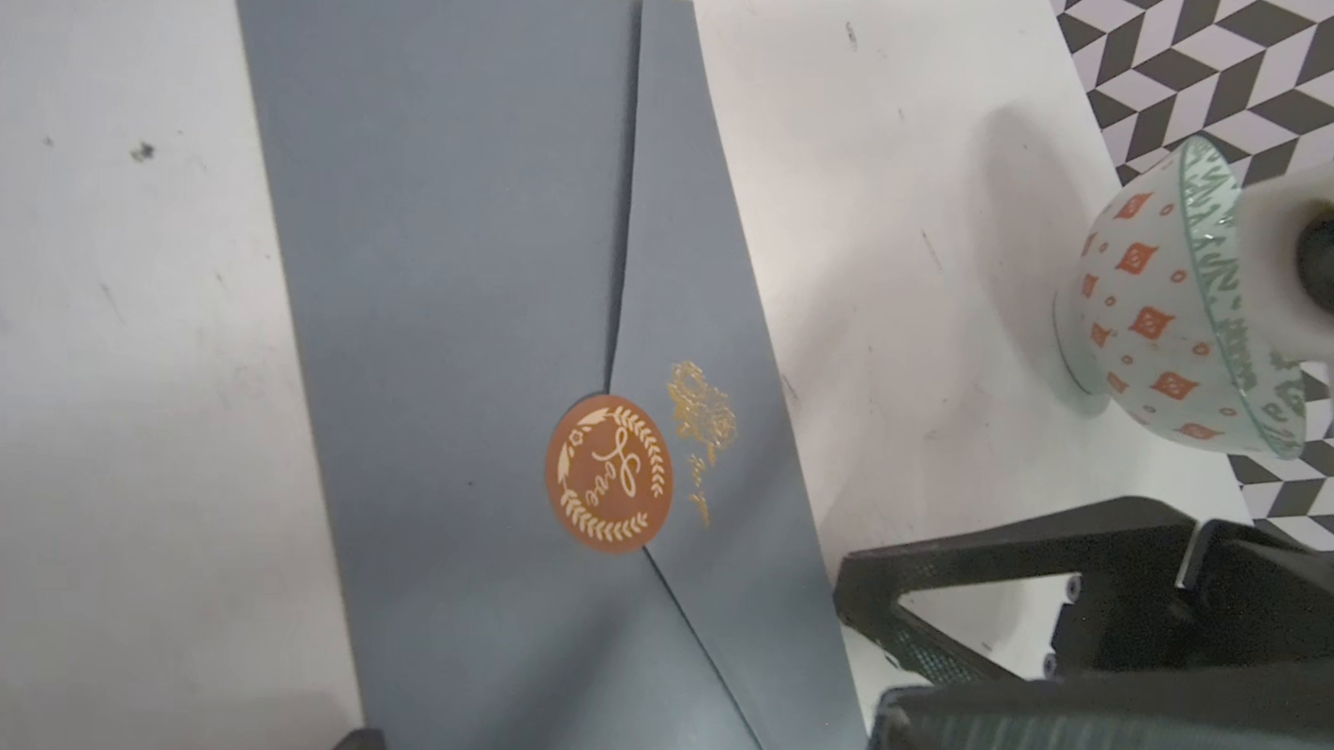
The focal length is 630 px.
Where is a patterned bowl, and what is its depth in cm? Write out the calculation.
Pixel: (1158, 339)
Edge pixels: (1123, 188), (1209, 449)
Size in the image = √((1209 - 1123)² + (449 - 188)²) = 275 px
Physical size ≈ 10.3 cm
Depth = focal length · physical size / size in the image = 630 · 10.3 / 275 = 23.6 cm
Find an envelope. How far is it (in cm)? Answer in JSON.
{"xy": [610, 706], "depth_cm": 12.5}
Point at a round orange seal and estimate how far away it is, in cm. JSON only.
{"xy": [610, 457], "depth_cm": 13.5}
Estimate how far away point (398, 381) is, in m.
0.115
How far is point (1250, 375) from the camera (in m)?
0.219
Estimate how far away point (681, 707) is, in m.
0.133
